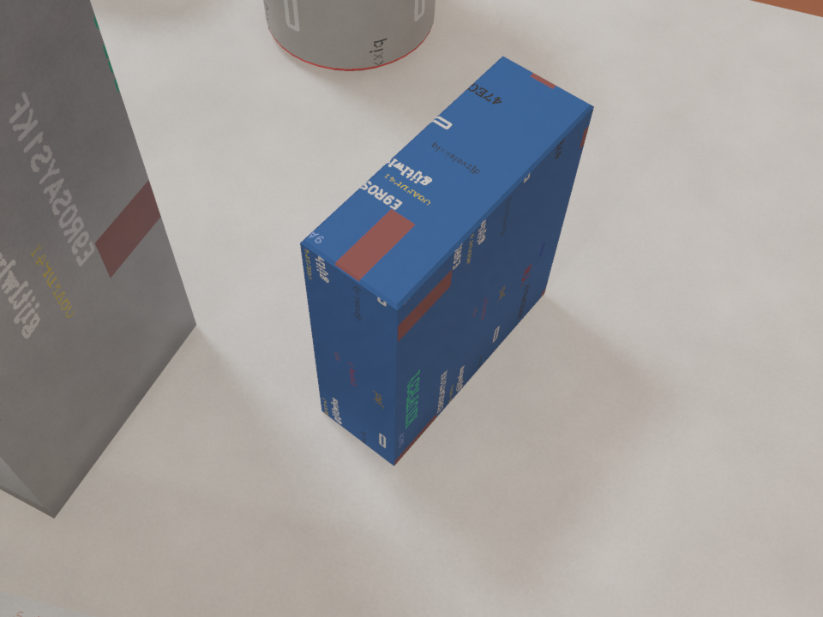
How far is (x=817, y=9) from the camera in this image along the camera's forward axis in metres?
1.293

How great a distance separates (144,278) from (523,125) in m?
0.108

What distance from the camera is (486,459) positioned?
10.63 inches

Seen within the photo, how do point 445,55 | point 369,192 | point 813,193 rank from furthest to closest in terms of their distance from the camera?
point 445,55
point 813,193
point 369,192

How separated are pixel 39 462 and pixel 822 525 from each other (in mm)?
213

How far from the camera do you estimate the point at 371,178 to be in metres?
0.214

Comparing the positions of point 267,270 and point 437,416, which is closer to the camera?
point 437,416

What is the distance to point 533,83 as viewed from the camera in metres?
0.232

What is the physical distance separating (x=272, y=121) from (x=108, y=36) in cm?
7.9

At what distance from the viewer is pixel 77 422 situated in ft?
0.812

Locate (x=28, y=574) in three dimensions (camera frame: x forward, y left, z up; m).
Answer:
(0.249, 0.102, -0.071)

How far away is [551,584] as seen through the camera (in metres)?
0.251

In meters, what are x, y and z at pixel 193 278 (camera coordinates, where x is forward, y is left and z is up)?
(0.301, 0.071, 0.010)

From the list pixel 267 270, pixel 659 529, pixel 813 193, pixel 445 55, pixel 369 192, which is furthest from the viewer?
pixel 445 55

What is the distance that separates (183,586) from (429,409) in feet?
0.268

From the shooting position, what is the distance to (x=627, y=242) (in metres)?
0.313

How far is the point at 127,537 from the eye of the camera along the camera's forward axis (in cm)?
25.5

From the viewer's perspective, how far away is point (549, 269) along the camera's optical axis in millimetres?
288

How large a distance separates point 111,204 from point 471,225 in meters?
0.086

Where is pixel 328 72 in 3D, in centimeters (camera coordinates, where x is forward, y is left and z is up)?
(35.3, 3.1, 8.9)

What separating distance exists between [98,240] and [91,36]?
0.169ft

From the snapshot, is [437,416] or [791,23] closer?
[437,416]
